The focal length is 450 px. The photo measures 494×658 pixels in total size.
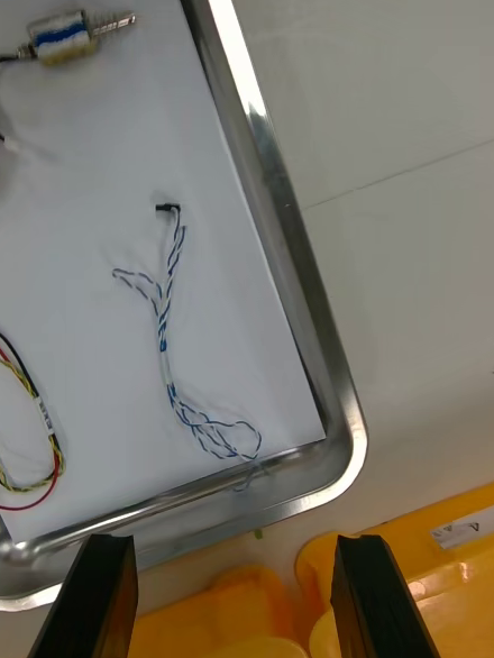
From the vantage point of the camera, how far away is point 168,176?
24.5 cm

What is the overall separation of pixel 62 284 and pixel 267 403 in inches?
5.53

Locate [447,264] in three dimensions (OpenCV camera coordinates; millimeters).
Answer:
(123, -40, 275)

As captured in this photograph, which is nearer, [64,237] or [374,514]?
[64,237]

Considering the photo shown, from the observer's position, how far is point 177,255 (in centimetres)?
25.3

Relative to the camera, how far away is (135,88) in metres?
0.235

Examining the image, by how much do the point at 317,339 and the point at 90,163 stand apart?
0.515 ft

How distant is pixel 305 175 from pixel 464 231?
0.104 meters

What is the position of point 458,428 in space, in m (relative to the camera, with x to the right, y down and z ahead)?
(0.142, 0.067, 0.298)

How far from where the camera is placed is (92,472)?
273mm

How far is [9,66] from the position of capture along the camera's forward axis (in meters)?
0.228

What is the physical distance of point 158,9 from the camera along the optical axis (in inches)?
8.99

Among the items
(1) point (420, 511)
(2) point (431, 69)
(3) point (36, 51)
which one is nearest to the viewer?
(3) point (36, 51)

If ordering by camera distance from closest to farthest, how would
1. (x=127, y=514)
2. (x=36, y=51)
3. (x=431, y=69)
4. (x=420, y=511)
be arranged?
(x=36, y=51)
(x=431, y=69)
(x=127, y=514)
(x=420, y=511)

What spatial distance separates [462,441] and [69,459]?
0.844ft

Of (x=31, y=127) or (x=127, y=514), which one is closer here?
(x=31, y=127)

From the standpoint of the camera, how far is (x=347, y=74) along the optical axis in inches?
9.78

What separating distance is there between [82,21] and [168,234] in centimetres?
11.1

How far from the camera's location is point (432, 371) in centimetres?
28.8

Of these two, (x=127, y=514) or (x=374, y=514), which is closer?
(x=127, y=514)

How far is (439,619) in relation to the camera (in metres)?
0.322

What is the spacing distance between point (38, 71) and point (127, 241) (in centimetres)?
9.8

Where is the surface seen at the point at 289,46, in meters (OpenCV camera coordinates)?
(0.023, -0.155, 0.242)
